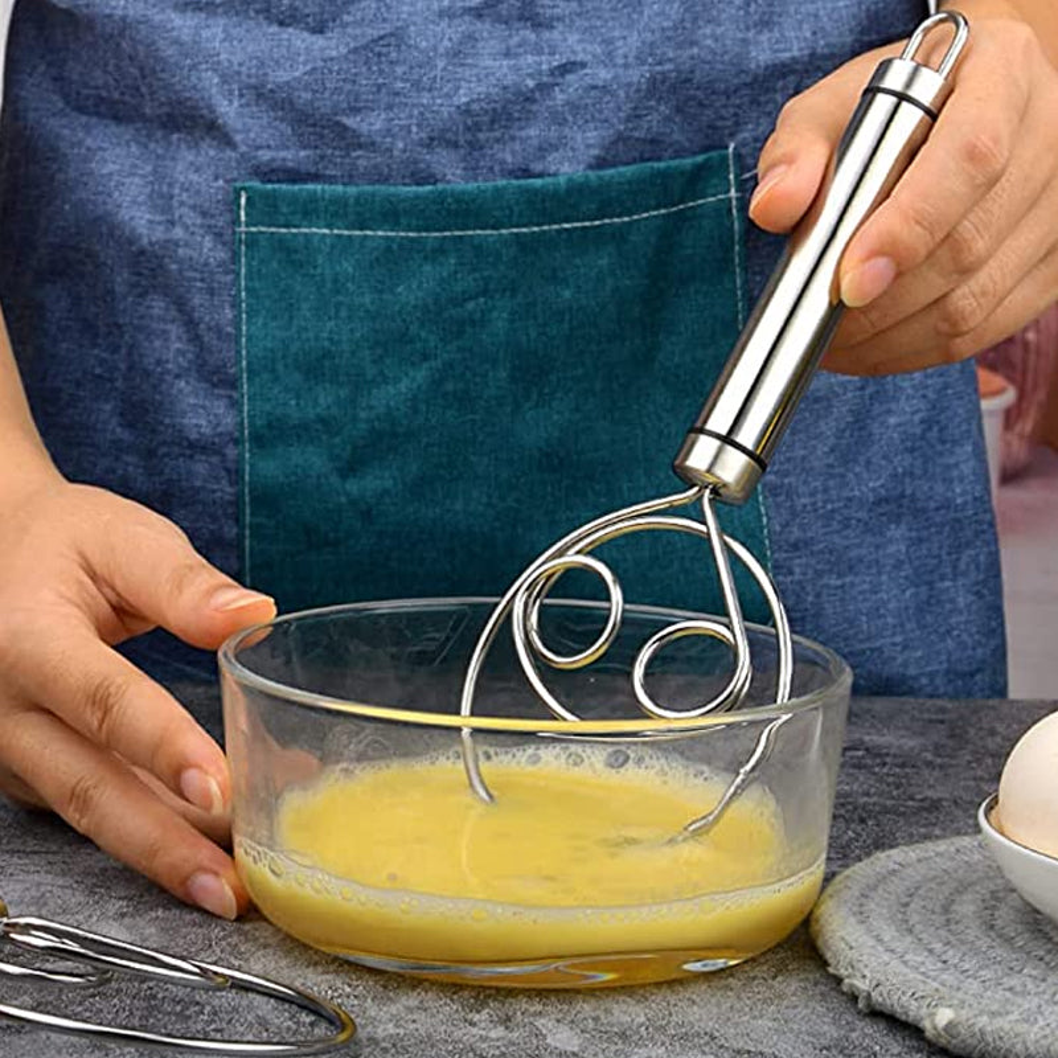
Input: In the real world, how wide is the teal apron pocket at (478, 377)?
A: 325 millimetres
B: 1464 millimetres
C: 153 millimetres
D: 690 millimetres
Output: C
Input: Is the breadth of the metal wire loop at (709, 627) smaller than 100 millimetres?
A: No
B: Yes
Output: B
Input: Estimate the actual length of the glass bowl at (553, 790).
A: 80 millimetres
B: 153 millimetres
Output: B
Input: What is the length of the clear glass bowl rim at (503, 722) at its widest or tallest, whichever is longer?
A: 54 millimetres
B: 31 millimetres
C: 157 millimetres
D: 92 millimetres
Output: C
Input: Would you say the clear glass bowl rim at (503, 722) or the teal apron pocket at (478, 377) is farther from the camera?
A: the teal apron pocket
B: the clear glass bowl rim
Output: A
